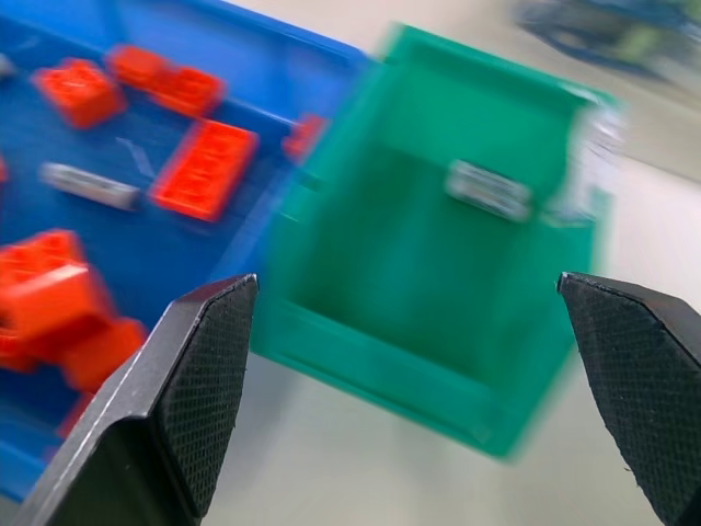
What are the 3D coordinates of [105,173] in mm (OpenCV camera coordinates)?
(-131, -49, 236)

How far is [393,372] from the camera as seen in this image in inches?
6.52

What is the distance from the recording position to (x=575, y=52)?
38.5 centimetres

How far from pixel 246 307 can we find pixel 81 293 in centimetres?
10.7

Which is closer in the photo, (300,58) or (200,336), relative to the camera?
(200,336)

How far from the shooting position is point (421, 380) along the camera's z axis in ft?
0.537

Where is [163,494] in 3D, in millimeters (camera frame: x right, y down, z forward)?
(-26, 34, 62)

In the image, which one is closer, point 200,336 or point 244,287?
point 200,336

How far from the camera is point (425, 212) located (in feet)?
0.844

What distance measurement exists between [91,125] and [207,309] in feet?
0.773

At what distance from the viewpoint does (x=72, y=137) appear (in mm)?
247

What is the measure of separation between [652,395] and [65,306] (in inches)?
7.21

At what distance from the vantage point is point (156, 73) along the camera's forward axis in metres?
0.261

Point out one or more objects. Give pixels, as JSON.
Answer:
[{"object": "green bin", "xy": [437, 251]}]

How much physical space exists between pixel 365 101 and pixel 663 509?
18.1 cm

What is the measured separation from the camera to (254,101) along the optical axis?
0.270 metres

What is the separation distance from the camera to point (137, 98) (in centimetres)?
26.6

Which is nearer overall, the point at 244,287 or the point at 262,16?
the point at 244,287
